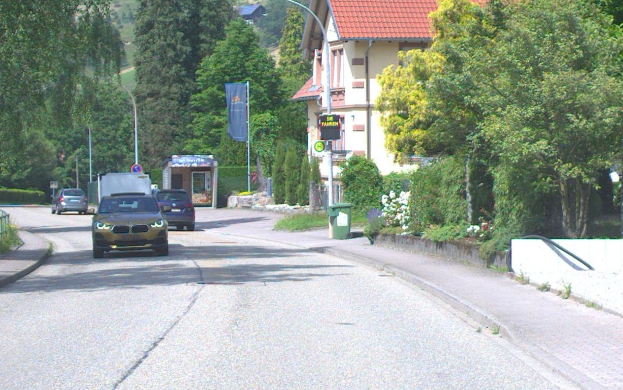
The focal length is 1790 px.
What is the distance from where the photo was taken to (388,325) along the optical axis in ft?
67.3

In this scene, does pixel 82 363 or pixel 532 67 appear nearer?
pixel 82 363

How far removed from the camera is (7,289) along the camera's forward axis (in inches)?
1155

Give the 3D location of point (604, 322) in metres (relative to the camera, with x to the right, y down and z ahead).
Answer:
(3.22, 1.38, 19.60)

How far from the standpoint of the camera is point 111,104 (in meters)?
68.5

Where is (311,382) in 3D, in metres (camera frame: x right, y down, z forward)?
(0.00, 1.52, 14.62)

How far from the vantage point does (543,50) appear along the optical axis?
29.4 metres

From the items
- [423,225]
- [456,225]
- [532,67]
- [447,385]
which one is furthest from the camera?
[423,225]

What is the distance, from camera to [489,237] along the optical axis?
3672cm

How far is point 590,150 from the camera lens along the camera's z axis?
3006cm

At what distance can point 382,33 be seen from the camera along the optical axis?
262ft

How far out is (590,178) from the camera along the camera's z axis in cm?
3060

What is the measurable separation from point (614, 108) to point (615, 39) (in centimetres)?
272

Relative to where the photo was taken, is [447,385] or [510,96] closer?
[447,385]

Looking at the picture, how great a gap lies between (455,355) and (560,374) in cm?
184

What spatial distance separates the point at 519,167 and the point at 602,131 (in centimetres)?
148

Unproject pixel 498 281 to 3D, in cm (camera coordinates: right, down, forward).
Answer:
(287, 132, 2741)

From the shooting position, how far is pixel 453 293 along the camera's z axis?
88.1 ft

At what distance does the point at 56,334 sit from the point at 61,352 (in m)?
2.34

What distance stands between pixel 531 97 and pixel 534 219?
9.05 feet

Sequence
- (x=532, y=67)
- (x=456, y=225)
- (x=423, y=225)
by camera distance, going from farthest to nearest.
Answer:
1. (x=423, y=225)
2. (x=456, y=225)
3. (x=532, y=67)

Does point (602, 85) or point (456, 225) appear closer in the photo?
point (602, 85)

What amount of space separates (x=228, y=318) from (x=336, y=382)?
7.25 m
